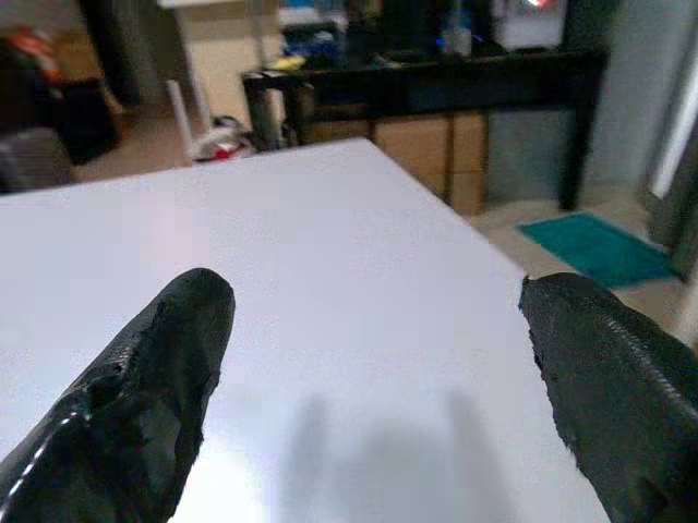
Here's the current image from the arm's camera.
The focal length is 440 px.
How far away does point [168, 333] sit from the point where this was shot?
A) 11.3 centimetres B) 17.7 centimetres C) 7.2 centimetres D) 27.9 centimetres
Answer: C) 7.2 centimetres
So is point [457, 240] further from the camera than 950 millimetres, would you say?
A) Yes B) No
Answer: B) No
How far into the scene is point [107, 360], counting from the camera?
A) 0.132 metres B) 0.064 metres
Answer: B) 0.064 metres
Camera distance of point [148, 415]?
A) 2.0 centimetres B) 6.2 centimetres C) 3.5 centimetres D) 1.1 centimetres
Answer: B) 6.2 centimetres
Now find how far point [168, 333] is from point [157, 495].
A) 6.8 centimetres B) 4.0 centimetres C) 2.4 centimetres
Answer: C) 2.4 centimetres
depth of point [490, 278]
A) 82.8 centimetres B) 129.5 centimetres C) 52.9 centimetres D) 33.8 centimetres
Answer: D) 33.8 centimetres
